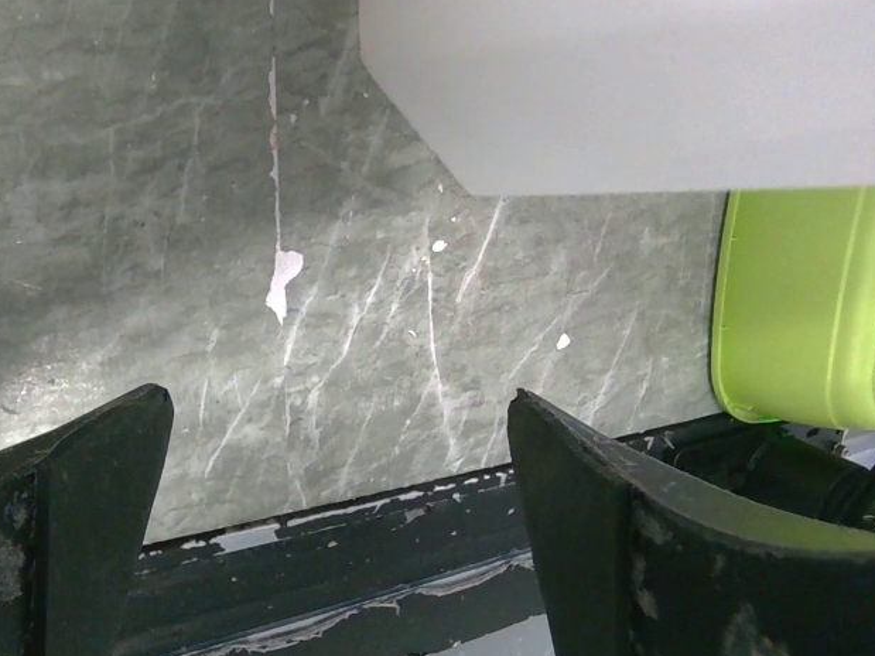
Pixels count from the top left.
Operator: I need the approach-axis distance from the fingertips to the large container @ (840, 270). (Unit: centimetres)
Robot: around 16.7 centimetres
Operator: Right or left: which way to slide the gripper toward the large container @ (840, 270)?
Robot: right
